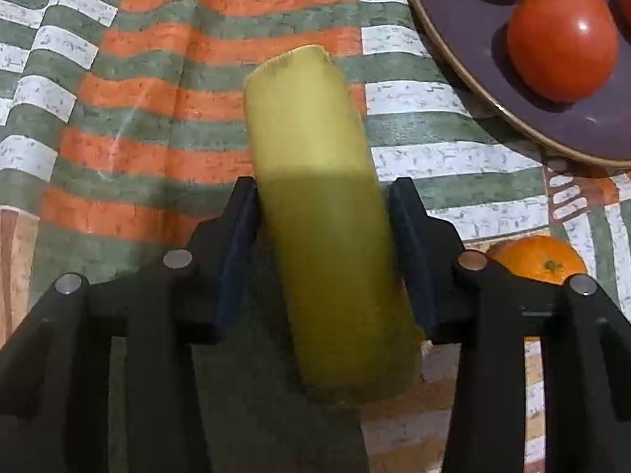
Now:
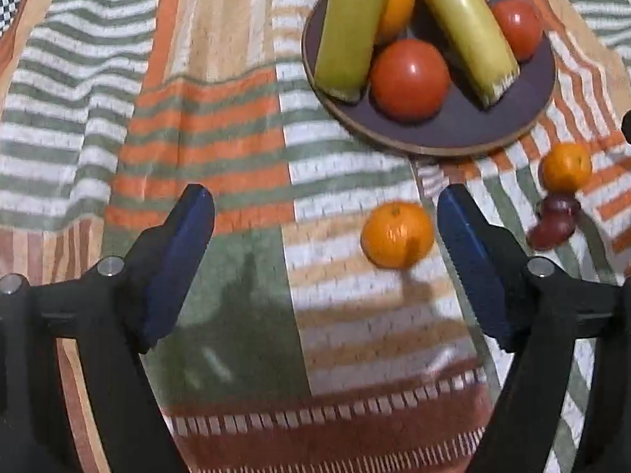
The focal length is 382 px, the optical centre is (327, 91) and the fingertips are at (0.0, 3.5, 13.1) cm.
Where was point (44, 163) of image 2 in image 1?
out of view
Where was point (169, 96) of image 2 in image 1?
out of view
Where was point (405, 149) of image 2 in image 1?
[544, 144]
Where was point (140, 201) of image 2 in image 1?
[106, 177]
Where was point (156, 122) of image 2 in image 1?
[147, 40]
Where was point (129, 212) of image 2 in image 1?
[84, 197]
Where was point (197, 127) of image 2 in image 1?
[215, 56]
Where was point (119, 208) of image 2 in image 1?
[67, 189]
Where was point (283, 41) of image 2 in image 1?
out of view
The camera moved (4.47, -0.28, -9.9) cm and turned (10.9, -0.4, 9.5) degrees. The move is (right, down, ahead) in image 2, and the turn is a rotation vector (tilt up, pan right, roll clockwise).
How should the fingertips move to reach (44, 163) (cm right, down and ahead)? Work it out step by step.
In image 1: out of view, so can't triangulate
Depth by eye ≈ 20.8 cm
Right of the camera ≈ -19.8 cm
Down from the camera ≈ 5.0 cm
Offset = (right, down, depth) - fingertips = (-19.8, 5.0, 20.8) - (0.0, 3.5, 13.1) = (-19.8, 1.5, 7.7) cm
Would the fingertips close on that exact spot? no
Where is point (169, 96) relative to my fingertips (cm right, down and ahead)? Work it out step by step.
In image 1: out of view, so can't triangulate
Depth by eye ≈ 25.2 cm
Right of the camera ≈ -11.1 cm
Down from the camera ≈ 0.3 cm
Offset = (right, down, depth) - fingertips = (-11.1, 0.3, 25.2) - (0.0, 3.5, 13.1) = (-11.1, -3.2, 12.1) cm
Would the fingertips close on that exact spot? no
